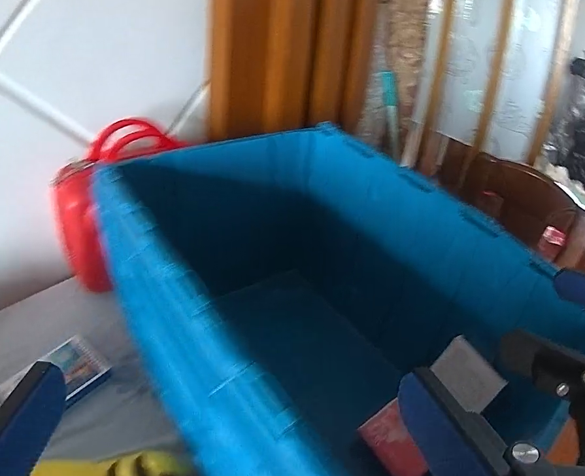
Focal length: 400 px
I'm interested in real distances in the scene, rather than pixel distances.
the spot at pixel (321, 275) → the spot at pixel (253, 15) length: 21 in
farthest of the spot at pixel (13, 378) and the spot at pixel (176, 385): The spot at pixel (13, 378)
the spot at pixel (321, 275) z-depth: 30 in
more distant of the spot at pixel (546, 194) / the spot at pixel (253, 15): The spot at pixel (546, 194)
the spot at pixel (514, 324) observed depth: 18 in
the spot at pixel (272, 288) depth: 31 in
